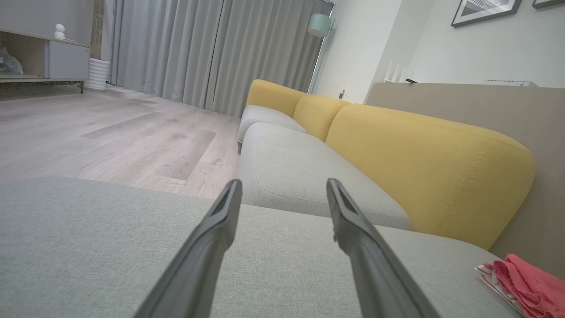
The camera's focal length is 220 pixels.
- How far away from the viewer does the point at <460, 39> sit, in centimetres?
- About 134.0 centimetres.
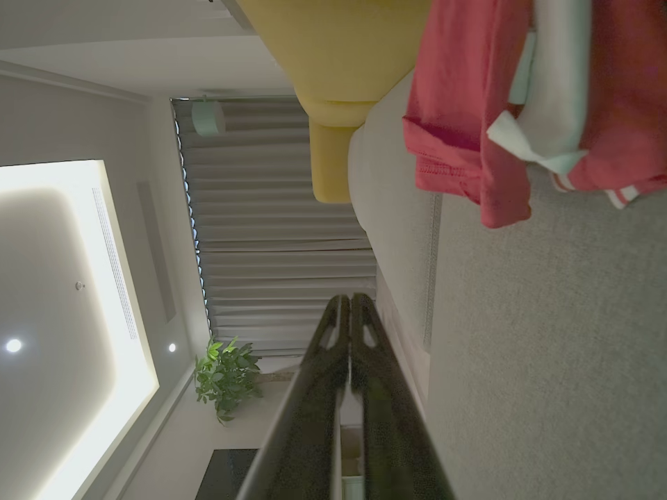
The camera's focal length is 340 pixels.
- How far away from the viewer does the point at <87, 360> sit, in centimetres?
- About 265.1 centimetres.
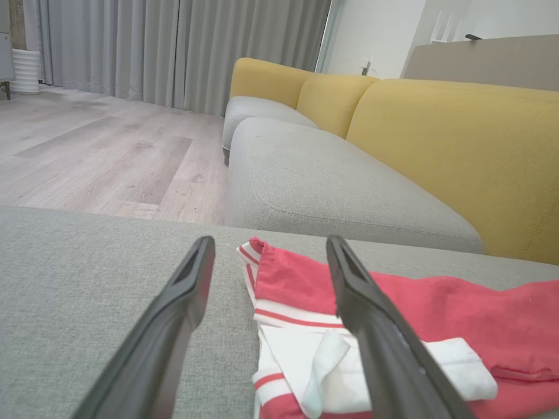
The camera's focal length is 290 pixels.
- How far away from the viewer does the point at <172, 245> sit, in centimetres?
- About 28.3 centimetres.
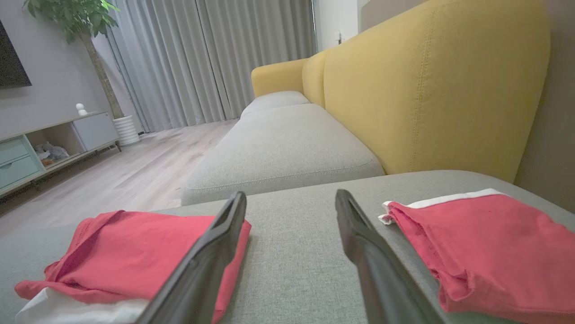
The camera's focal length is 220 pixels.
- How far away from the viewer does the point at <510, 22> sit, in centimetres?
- About 38.7 centimetres.
